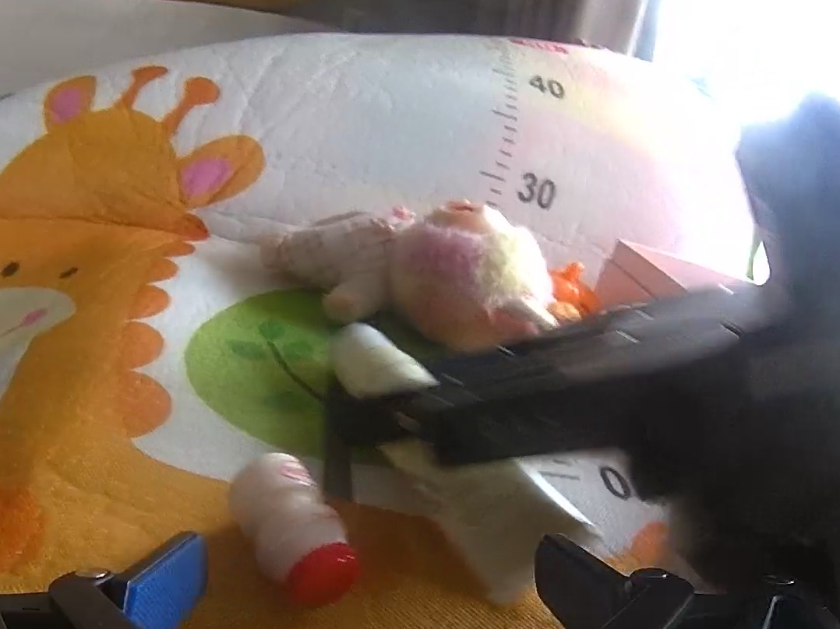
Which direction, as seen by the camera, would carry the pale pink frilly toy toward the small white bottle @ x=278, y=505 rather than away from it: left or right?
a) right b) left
b) left
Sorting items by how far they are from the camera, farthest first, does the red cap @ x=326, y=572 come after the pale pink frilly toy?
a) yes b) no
a) yes
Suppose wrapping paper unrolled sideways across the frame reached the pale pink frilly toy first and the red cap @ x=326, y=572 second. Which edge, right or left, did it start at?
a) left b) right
b) right
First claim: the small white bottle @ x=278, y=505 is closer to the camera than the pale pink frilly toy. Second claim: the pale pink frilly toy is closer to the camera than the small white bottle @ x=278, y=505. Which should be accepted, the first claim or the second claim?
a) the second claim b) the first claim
b) the first claim
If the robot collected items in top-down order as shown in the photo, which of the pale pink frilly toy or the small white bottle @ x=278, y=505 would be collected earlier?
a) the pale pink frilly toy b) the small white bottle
a) the pale pink frilly toy
